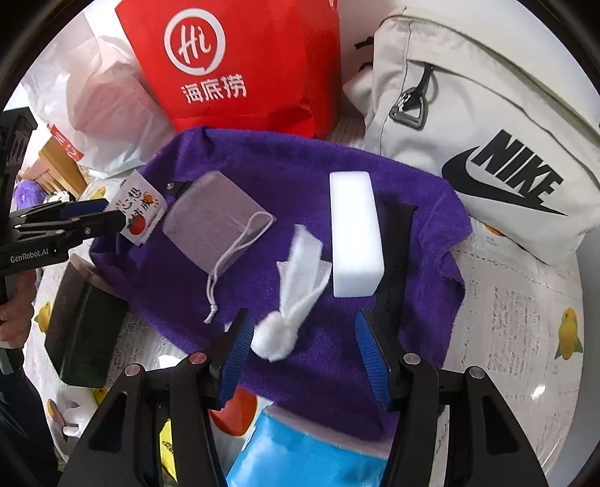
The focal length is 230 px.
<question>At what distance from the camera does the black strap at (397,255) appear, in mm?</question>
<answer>about 180 mm</answer>
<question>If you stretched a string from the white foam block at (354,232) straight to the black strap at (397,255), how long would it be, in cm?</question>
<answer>about 6.5 cm</answer>
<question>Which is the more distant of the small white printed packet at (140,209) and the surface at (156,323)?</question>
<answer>the small white printed packet at (140,209)</answer>
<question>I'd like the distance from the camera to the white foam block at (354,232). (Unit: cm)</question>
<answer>about 13.6 cm</answer>
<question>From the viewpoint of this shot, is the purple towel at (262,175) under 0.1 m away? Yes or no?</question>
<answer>no</answer>
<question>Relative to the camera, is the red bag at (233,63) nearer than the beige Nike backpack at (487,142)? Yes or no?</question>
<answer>no</answer>
